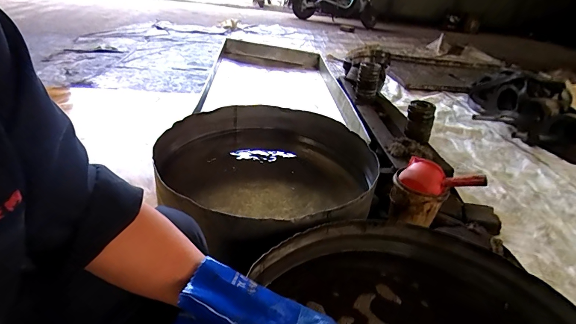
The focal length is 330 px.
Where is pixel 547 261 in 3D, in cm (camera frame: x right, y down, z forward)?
(87.6, 33.5, 110.7)

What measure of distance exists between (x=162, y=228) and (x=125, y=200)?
51mm

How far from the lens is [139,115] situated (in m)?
2.114

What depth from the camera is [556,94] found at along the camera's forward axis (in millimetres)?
2042

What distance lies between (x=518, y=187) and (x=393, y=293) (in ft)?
4.376

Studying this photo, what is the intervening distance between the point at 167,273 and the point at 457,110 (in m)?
2.415

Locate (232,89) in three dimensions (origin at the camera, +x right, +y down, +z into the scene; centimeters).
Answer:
(-39.5, -51.7, 232.6)

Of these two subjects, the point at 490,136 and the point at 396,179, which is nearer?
the point at 396,179

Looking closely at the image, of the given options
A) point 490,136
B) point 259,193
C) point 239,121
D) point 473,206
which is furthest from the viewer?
point 490,136

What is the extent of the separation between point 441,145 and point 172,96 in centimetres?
170.5

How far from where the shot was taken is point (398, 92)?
2.585m

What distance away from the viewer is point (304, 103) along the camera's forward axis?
7.297 feet

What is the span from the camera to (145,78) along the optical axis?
235.2cm

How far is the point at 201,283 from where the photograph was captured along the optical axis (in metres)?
0.350

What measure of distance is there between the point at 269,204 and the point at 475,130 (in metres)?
1.668

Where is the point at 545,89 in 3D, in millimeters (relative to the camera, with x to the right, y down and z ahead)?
(1650, -465, 2106)

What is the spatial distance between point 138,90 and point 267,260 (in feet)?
6.468

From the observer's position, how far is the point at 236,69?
7.676ft

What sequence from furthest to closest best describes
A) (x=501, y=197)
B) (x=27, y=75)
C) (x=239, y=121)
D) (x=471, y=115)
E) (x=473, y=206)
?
(x=471, y=115)
(x=501, y=197)
(x=473, y=206)
(x=239, y=121)
(x=27, y=75)

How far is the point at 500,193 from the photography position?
144.4cm

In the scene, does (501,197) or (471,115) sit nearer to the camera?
(501,197)

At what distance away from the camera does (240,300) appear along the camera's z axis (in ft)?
1.167

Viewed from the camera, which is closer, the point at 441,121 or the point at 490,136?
the point at 490,136
